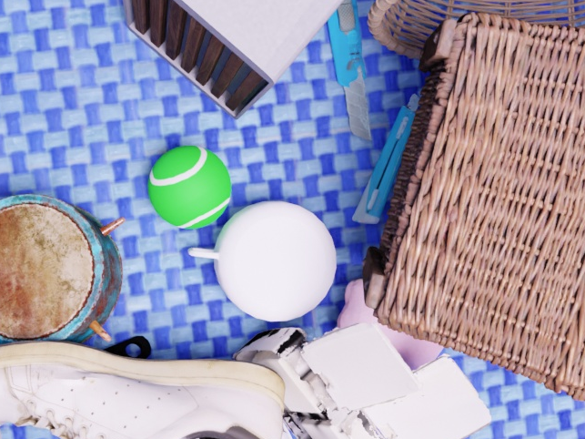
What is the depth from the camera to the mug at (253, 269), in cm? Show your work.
Edges: (234, 213), (317, 305)
True span parallel to the image plane ~ 9.9 cm
Span in the image = sqrt((317 - 234)**2 + (305 - 213)**2) = 124 px
Focal length ~ 830 px
Depth = focal length * true span / span in the image = 830 * 9.9 / 124 = 66.3 cm
